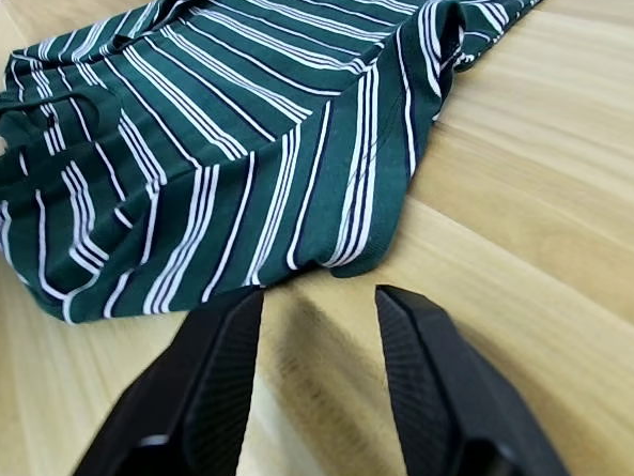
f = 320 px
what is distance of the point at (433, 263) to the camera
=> 11.5 cm
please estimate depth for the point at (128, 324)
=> 13.1 cm
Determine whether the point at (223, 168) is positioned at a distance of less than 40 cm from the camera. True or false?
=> true
